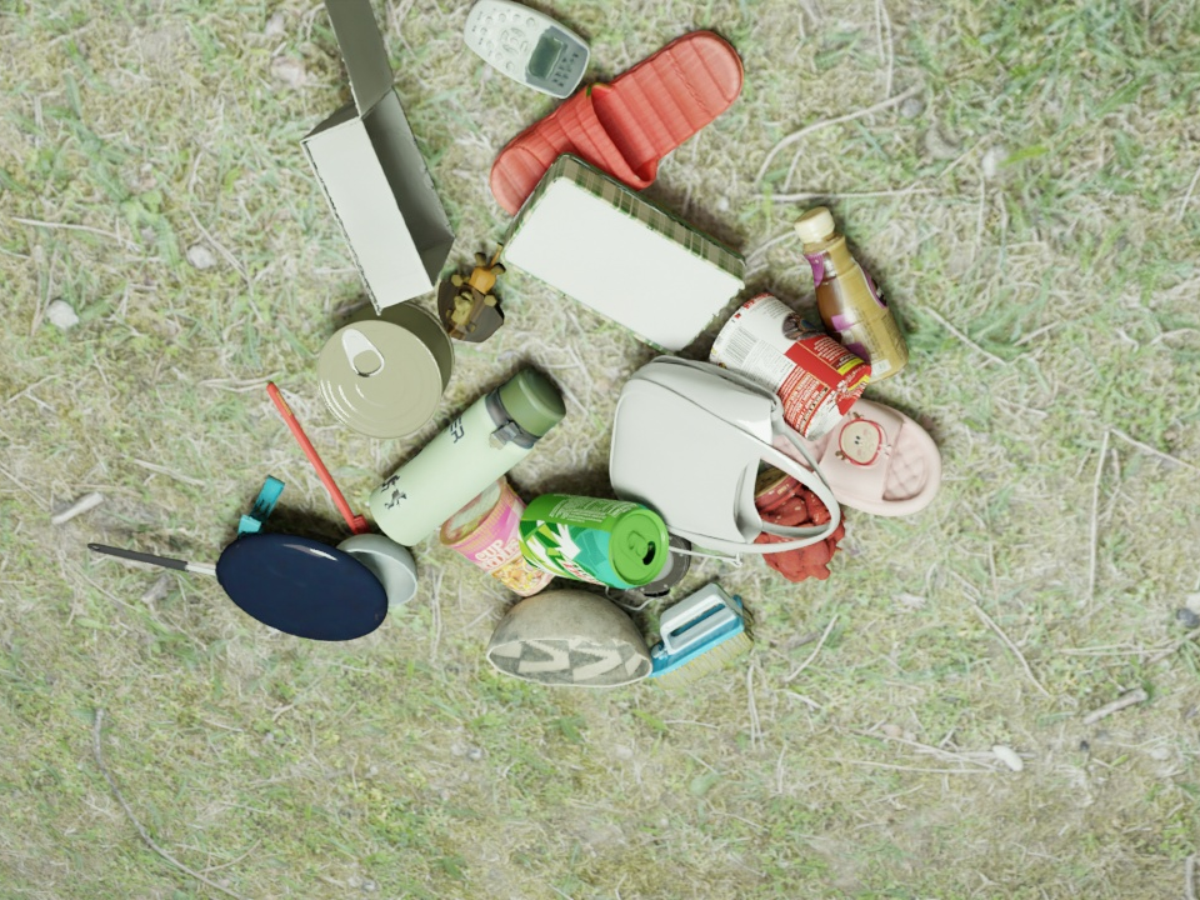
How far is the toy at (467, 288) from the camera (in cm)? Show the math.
Opposite edges: (476, 251), (476, 342)
True size across the line of sight ≈ 8.9 cm
Size in the image = 342 − 251 = 91 px
Focal length ≈ 1150 px
Distance from the camera = focal length × true size ÷ size in the image = 1150 × 8.9 ÷ 91 = 112.5 cm
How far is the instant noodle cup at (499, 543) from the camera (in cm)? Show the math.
Opposite edges: (468, 503), (539, 592)
True size across the line of sight ≈ 12.0 cm
Size in the image = √((539 − 468)² + (592 − 503)²) = 114 px
Distance from the camera = focal length × true size ÷ size in the image = 1150 × 12.0 ÷ 114 = 121.1 cm
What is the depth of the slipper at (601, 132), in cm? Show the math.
Opposite edges: (494, 199), (743, 66)
True size across the line of sight ≈ 25.2 cm
Size in the image = √((743 − 494)² + (199 − 66)²) = 282 px
Distance from the camera = focal length × true size ÷ size in the image = 1150 × 25.2 ÷ 282 = 102.8 cm
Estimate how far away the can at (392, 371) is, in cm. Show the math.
Opposite edges: (316, 366), (453, 366)
True size across the line of sight ≈ 13.9 cm
Size in the image = 453 − 316 = 137 px
Distance from the camera = focal length × true size ÷ size in the image = 1150 × 13.9 ÷ 137 = 116.7 cm
